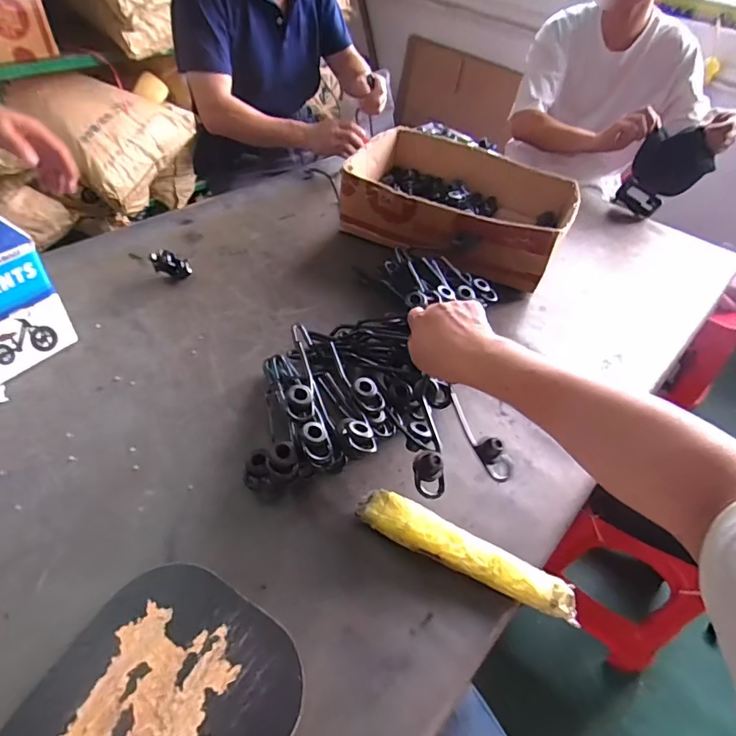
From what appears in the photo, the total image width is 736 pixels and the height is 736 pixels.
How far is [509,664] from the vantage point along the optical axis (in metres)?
1.152

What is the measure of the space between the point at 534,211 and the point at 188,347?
785 millimetres

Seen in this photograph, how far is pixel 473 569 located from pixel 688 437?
0.846ft

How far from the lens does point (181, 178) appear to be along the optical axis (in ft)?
6.527

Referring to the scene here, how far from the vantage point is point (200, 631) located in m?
0.451

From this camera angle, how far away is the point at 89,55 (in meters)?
1.513

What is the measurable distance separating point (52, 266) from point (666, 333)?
107.1 centimetres

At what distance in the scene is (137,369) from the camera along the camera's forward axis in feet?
2.212

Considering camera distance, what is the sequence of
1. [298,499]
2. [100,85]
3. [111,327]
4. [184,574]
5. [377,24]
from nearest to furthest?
[184,574] < [298,499] < [111,327] < [100,85] < [377,24]

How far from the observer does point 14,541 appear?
505 mm

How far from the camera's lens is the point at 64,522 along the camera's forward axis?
52.3cm

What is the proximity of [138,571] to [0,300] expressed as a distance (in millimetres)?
374

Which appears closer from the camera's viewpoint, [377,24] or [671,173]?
[671,173]

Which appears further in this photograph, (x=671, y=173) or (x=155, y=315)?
(x=671, y=173)

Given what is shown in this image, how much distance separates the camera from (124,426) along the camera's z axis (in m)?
0.607

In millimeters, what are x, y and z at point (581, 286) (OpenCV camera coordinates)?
(441, -169, 966)

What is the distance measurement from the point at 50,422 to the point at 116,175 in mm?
1367

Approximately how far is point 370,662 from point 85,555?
1.045 ft

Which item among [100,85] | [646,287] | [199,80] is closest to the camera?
[646,287]

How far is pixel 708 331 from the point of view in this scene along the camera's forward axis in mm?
1411

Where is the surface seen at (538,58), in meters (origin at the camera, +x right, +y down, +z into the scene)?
(0.466, -0.847, 1.280)

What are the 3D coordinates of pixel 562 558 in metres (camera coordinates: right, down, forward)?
(0.433, 0.425, 1.041)

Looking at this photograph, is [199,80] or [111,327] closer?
[111,327]
